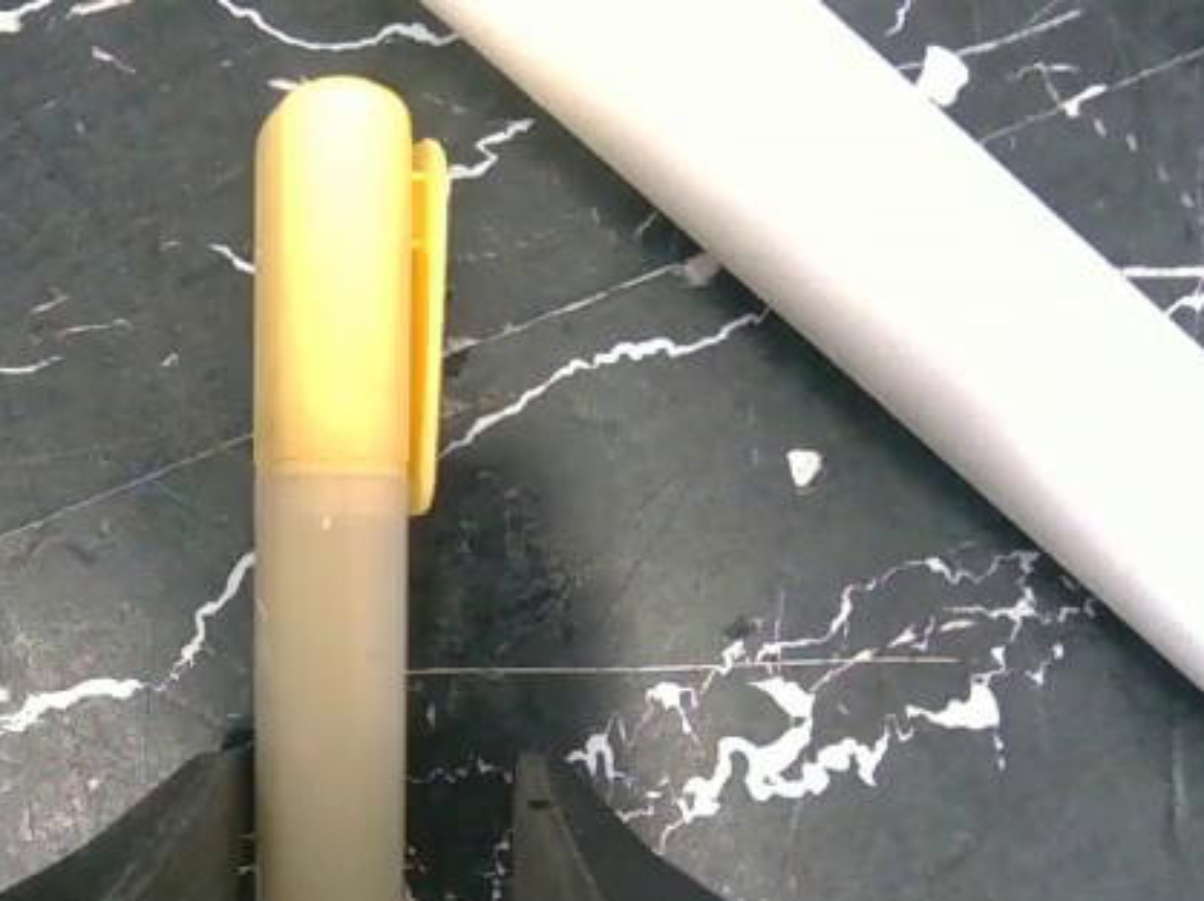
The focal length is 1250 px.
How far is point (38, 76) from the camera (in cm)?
14.6
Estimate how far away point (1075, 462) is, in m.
0.130
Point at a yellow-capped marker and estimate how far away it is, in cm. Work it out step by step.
Pixel: (338, 508)
Edges: (254, 628), (407, 628)
Span in pixels = 407 - 254 = 153 px
True span ≈ 1.7 cm
Depth = focal length × true span / span in pixels = 1250 × 1.7 / 153 = 13.9 cm
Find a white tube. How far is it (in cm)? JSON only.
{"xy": [1058, 421], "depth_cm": 12.9}
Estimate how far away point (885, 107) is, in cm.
12.4
